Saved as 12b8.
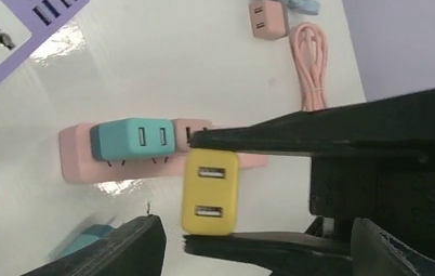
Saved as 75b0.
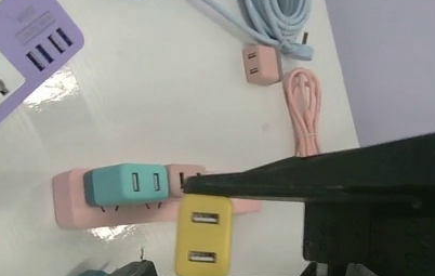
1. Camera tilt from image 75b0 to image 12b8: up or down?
down
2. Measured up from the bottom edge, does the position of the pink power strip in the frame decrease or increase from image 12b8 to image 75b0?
decrease
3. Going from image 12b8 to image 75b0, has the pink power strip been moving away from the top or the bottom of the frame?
the top
